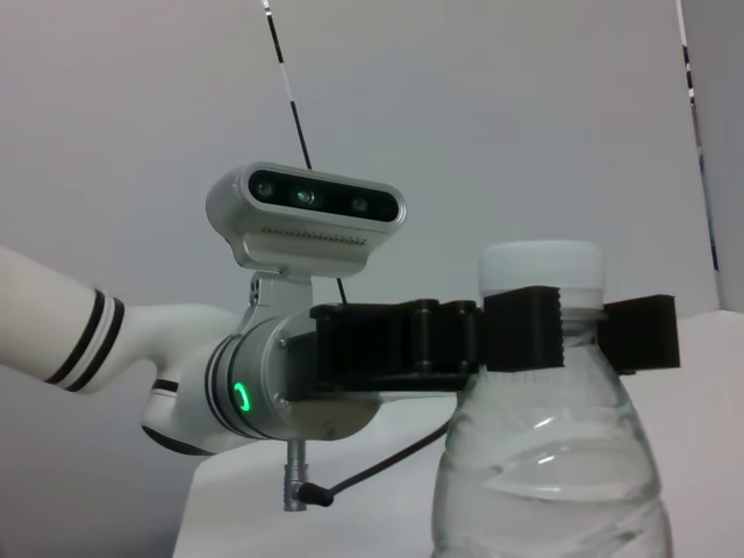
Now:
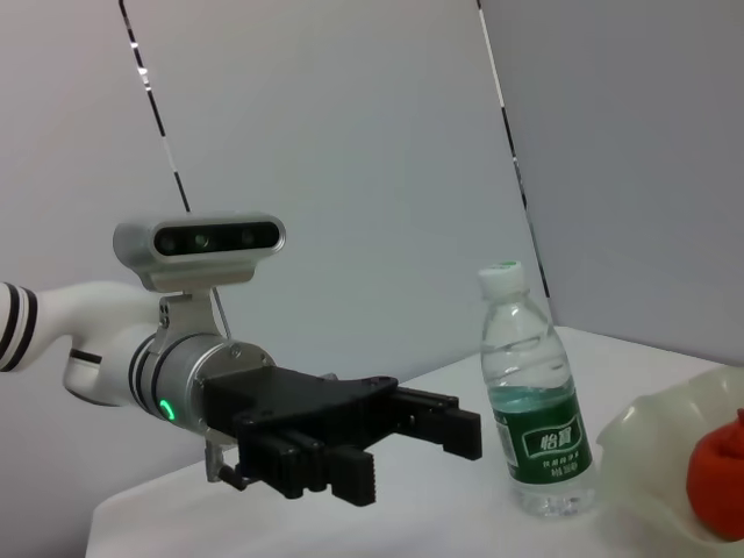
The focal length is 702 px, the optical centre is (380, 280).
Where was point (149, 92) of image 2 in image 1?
[269, 17]
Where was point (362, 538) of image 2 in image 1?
out of view
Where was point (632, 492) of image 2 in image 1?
out of view
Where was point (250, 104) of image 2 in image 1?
[379, 33]
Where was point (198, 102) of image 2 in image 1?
[321, 31]
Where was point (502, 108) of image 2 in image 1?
[683, 41]
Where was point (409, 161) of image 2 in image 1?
[561, 104]
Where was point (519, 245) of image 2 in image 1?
[686, 210]
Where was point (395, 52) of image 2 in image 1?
out of view
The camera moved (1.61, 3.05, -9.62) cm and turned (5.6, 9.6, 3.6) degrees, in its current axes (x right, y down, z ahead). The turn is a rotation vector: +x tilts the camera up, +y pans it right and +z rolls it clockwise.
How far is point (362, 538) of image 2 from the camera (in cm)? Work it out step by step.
In image 1: out of view, so can't triangulate
Depth by eye ≈ 54.1 cm
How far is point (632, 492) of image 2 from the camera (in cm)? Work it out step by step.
In image 1: out of view, so can't triangulate
Depth by eye ≈ 41.2 cm
